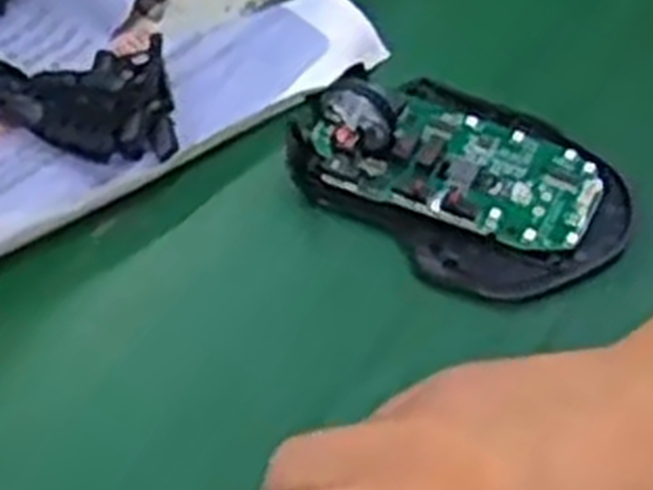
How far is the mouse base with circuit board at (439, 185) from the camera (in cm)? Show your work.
Opposite edges: (288, 130), (625, 249)
Real size: about 11.9 cm
Size in the image = sqrt((625 - 288)^2 + (249 - 130)^2) = 357 px
Focal length: about 1240 px
Depth = focal length * real size / size in the image = 1240 * 11.9 / 357 = 41.3 cm
